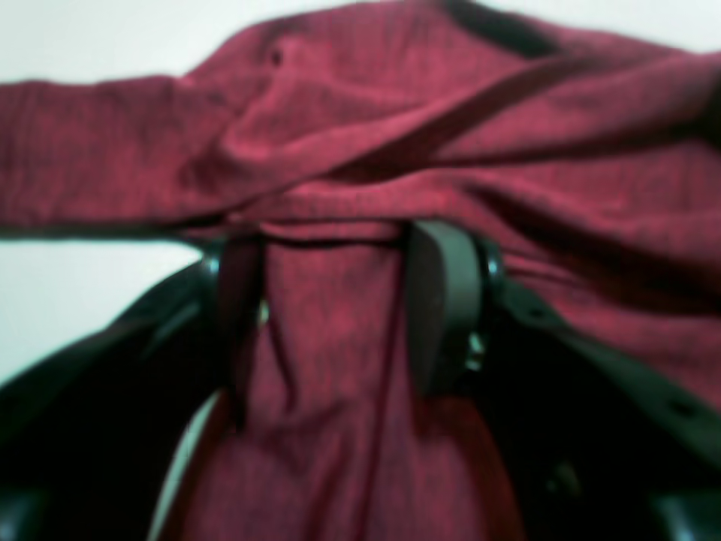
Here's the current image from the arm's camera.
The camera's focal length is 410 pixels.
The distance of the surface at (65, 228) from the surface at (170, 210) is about 1.5 in.
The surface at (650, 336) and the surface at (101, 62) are 8.4 in apart.
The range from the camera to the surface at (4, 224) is 5.1 in.
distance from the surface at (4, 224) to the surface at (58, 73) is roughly 2.9 in
